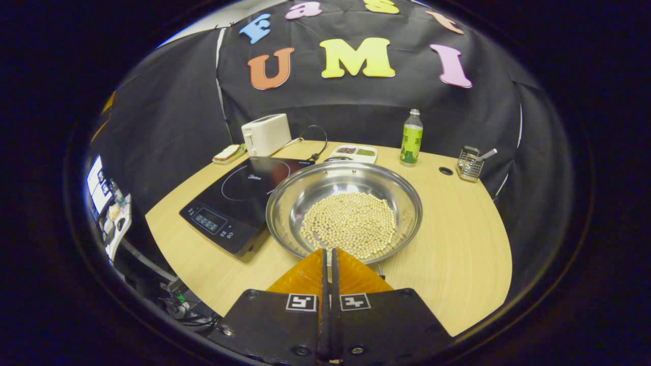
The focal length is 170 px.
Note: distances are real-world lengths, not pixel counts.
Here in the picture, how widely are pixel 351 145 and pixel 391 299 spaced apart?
0.66 m

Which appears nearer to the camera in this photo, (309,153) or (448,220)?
(448,220)

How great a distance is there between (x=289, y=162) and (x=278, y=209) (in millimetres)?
215

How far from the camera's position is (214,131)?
2.547 feet

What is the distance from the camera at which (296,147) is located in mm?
720

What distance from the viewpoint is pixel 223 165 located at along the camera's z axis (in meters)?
0.59

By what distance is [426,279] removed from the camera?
189mm

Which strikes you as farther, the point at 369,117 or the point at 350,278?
the point at 369,117

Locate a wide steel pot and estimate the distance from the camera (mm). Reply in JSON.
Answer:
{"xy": [386, 195], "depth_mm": 328}

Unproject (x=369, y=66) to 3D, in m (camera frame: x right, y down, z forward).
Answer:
(0.202, -0.642, 0.546)

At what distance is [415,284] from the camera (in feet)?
0.62

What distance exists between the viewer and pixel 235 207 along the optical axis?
30.2cm

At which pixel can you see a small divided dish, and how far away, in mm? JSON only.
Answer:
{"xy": [353, 151], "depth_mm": 597}

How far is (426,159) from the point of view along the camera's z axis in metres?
0.55

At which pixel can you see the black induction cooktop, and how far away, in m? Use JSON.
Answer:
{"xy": [239, 199], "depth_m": 0.326}

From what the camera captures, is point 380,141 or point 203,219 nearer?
point 203,219

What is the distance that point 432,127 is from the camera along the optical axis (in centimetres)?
61.3

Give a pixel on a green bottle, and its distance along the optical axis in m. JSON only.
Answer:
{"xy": [411, 138], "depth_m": 0.440}

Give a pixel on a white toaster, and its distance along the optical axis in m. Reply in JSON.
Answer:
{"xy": [265, 134], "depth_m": 0.575}

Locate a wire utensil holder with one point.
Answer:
(470,162)

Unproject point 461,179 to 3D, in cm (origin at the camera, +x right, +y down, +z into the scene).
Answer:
(44.9, -2.9, 40.8)

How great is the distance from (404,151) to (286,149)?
50.3 cm

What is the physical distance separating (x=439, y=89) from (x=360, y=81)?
0.39m
